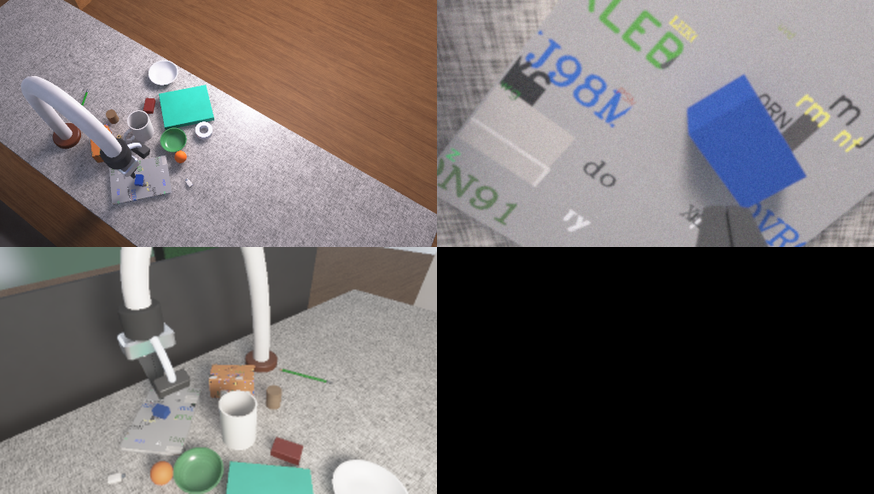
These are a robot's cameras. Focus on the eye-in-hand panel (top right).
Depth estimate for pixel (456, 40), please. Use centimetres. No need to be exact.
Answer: 12 centimetres.
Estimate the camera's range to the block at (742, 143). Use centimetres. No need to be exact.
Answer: 10 centimetres.
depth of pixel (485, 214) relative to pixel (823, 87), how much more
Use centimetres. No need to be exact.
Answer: 3 centimetres.
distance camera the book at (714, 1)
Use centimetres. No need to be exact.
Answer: 10 centimetres.
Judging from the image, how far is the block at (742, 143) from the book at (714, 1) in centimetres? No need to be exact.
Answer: 4 centimetres.
